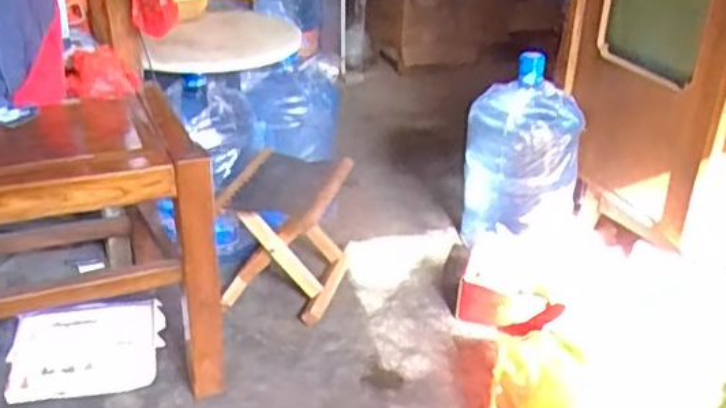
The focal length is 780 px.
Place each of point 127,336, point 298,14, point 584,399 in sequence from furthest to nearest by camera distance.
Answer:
1. point 298,14
2. point 127,336
3. point 584,399

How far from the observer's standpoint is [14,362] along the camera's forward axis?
144.2cm

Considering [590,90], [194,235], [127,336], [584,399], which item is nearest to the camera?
[194,235]

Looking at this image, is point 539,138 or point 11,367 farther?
point 539,138

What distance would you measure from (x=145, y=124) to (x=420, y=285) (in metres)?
0.67

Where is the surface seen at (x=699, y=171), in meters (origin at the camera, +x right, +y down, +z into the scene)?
(0.623, -0.061, 1.444)

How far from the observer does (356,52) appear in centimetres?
270.0

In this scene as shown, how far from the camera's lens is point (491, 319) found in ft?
5.00

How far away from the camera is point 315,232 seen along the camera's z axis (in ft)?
5.74

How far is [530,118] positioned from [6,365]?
1.13 m

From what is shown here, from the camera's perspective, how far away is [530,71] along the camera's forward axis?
1731 mm

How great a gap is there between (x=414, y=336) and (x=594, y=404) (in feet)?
1.22

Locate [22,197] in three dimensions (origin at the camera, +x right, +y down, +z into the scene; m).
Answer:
(-0.480, -0.010, 1.093)

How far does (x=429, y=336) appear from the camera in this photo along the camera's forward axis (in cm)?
155.1

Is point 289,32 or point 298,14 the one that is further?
point 298,14

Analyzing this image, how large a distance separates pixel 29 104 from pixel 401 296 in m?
0.83

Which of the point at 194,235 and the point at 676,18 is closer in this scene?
the point at 194,235

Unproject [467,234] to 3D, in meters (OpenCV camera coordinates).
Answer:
(0.248, 0.071, 1.848)

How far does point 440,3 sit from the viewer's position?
107.63 inches

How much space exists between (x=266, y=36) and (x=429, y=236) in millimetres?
607

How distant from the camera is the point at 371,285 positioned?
1.70 meters

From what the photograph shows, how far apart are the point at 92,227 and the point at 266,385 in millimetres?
501

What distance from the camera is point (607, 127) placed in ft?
5.49
